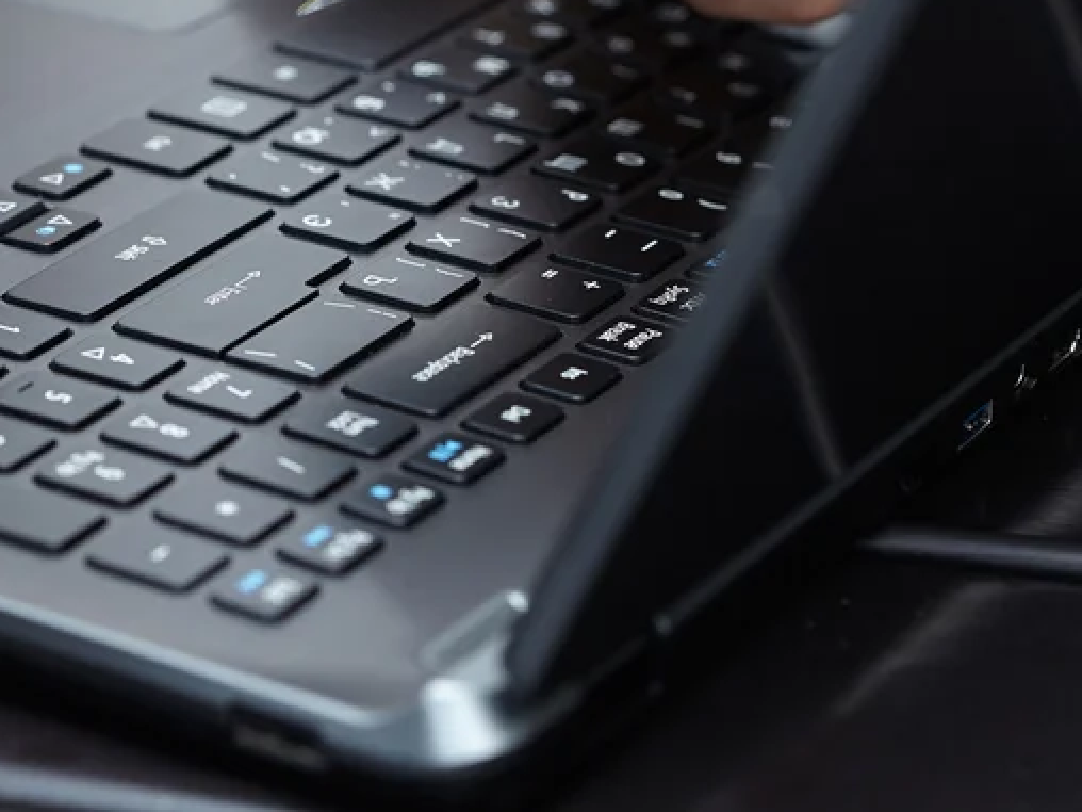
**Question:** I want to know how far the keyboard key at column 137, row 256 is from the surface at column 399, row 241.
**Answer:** 42 millimetres

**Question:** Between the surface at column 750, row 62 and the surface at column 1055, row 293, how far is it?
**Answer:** 122 millimetres

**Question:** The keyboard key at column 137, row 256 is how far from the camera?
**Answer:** 529 millimetres

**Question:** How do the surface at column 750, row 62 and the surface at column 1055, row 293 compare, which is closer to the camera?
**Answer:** the surface at column 1055, row 293

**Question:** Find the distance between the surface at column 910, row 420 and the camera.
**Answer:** 468 millimetres

